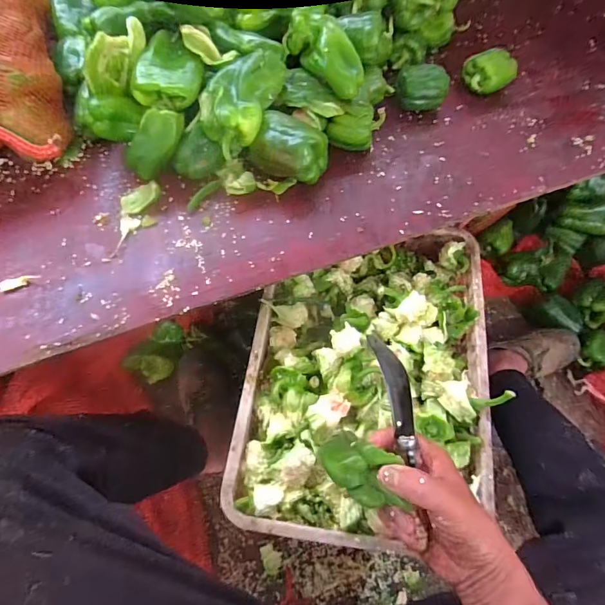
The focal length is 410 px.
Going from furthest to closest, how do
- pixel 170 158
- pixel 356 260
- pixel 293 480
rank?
pixel 356 260 > pixel 170 158 > pixel 293 480

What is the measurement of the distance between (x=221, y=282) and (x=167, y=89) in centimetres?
30.2

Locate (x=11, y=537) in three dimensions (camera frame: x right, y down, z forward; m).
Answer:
(-0.252, 0.203, 0.351)

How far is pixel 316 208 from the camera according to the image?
25.67 inches

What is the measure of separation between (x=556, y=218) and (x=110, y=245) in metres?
0.992

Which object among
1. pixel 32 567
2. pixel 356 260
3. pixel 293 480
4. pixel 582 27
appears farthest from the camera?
pixel 582 27

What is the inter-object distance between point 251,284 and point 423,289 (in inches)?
11.46

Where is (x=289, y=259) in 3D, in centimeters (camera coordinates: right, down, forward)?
(-2.0, -6.4, 60.4)

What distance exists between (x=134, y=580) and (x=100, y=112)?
594mm

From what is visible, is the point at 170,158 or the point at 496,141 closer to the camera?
the point at 170,158

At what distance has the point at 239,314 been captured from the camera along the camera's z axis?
2.928ft

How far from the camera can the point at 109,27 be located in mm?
615

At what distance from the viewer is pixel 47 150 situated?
2.098 feet

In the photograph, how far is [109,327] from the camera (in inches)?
21.47

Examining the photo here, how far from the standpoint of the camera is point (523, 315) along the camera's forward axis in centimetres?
95.0

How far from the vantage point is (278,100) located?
0.641m

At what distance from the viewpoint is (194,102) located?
61.6cm

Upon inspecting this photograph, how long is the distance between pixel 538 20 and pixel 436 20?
0.919ft

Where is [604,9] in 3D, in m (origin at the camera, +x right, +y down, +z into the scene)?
(0.687, -0.668, 0.926)

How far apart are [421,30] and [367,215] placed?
448 millimetres

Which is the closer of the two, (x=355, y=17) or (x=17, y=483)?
(x=17, y=483)

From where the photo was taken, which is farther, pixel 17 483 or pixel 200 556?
pixel 200 556

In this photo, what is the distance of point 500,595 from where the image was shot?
1.142 ft
